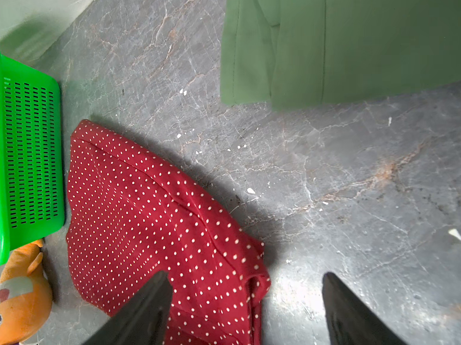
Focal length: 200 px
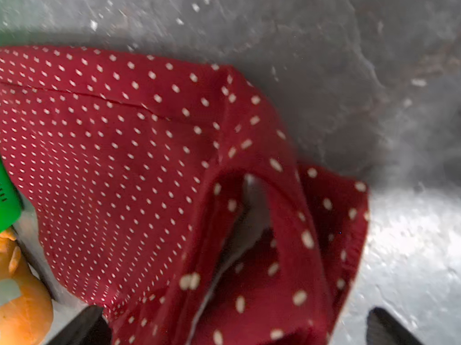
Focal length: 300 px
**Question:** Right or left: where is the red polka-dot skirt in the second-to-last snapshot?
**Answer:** left

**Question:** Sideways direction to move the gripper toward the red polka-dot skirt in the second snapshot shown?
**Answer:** left

